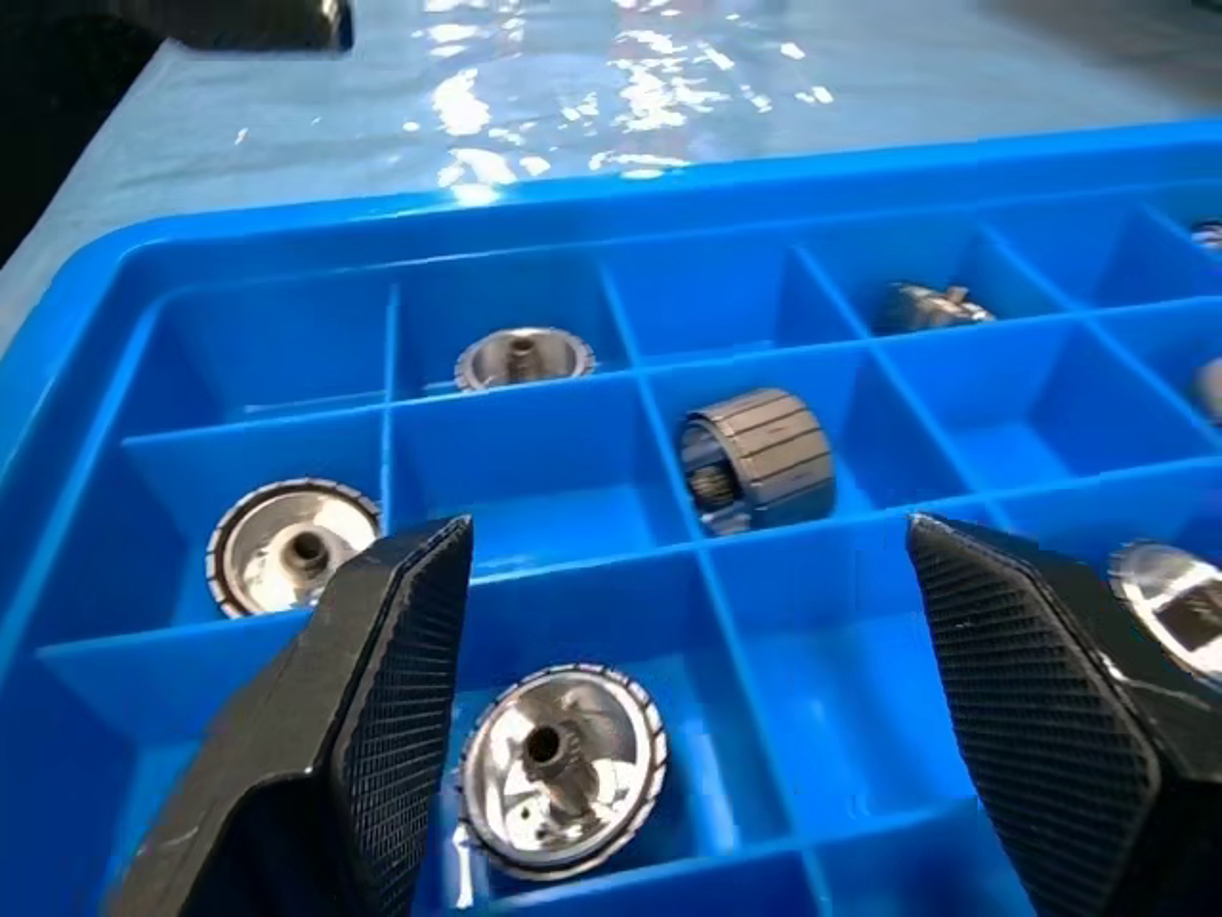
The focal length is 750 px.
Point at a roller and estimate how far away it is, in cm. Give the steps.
Location: (562, 763)
Endpoints: (485, 848), (643, 690)
Span in the image = √((643 - 485)² + (848 - 690)²) = 223 px
Actual span ≈ 3.5 cm
Distance from the camera = focal length × actual span / span in the image = 750 × 3.5 / 223 = 11.8 cm
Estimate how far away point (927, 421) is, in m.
0.158
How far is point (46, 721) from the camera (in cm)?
11.3
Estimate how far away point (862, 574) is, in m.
0.143
